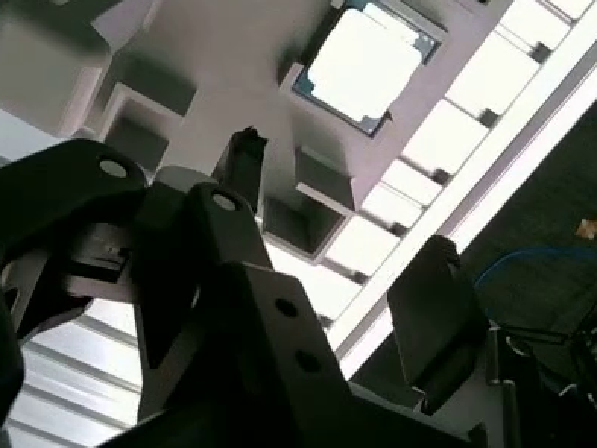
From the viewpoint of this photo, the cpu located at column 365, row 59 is 0.283 m away.
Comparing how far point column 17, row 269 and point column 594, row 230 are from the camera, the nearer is point column 17, row 269.
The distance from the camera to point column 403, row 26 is 0.279 m.
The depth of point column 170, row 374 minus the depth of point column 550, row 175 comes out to -1.138 m.
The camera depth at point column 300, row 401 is 0.073 m.
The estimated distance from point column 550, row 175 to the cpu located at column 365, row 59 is 1.070 m.
